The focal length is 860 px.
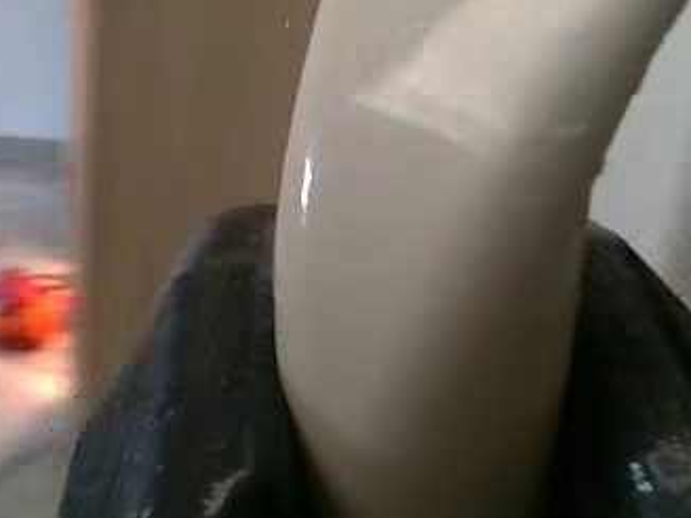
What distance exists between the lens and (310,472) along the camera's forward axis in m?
0.060

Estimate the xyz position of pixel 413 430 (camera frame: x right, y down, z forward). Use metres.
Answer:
(0.004, 0.011, 0.057)

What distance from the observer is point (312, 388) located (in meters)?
0.059

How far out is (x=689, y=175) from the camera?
28.70 inches

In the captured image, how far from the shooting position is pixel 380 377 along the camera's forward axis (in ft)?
0.186

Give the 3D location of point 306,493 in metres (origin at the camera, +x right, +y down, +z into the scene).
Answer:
(-0.003, 0.017, 0.060)

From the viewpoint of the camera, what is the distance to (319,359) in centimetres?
5.8

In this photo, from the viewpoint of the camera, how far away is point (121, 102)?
0.915 meters

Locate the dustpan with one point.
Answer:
(521, 161)

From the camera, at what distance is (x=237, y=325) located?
6.2cm

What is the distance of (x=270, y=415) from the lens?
57mm
